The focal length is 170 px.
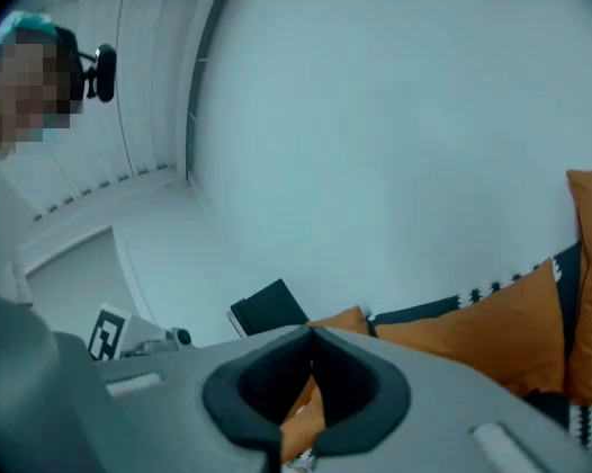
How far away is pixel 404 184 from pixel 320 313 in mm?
890

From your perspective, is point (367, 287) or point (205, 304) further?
point (205, 304)

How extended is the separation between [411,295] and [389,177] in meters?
0.438

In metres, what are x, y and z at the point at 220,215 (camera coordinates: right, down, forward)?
(-0.782, -0.216, 1.691)

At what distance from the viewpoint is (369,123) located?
451mm

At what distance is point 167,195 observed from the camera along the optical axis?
1.847 m

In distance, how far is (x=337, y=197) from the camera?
0.647 metres

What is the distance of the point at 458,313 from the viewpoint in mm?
309

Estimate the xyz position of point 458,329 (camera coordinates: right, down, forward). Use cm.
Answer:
(39.5, 22.8, 27.5)

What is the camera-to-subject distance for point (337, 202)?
0.655m

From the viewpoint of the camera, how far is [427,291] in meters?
0.480

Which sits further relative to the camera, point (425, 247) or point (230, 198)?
point (230, 198)

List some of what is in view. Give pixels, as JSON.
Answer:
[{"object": "orange cushion", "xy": [481, 321]}]

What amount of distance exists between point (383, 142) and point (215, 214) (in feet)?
5.785

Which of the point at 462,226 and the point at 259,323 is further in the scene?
the point at 259,323

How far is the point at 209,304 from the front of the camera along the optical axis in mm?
1584

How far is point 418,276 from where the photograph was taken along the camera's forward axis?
0.495 m

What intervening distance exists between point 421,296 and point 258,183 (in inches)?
39.73
